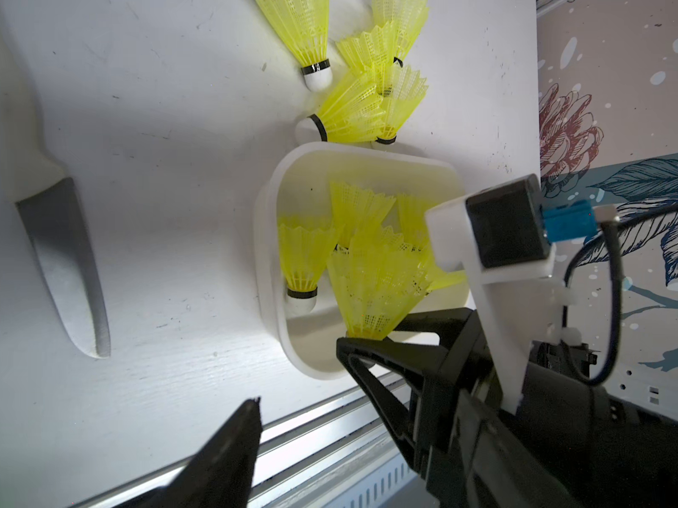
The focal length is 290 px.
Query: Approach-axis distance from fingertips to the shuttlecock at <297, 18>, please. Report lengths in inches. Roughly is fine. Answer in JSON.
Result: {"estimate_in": 8}
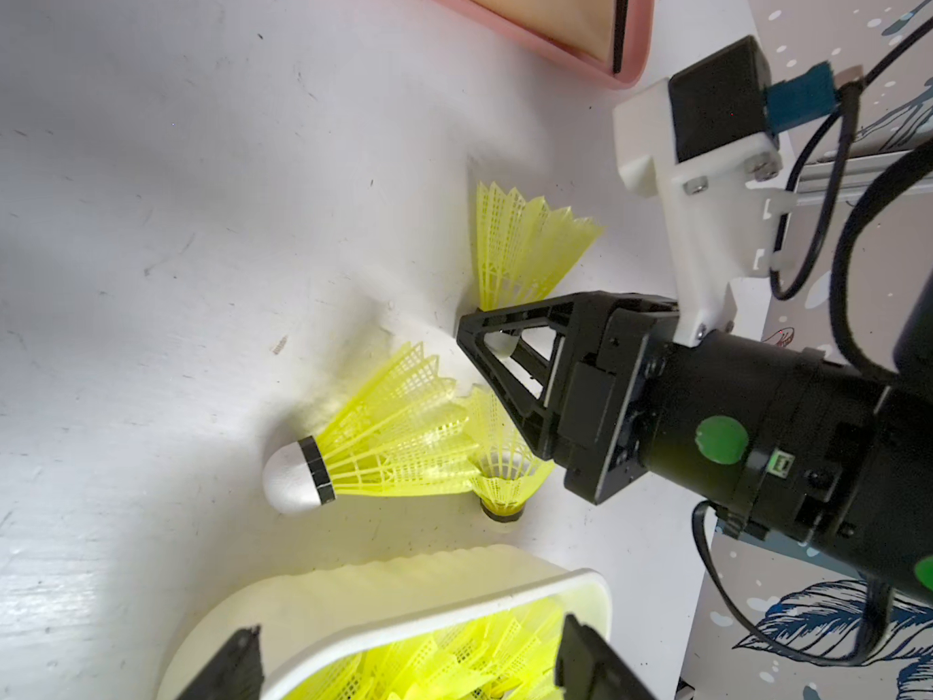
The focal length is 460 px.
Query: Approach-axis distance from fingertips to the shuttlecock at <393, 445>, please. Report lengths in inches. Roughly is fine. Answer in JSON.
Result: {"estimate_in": 4}
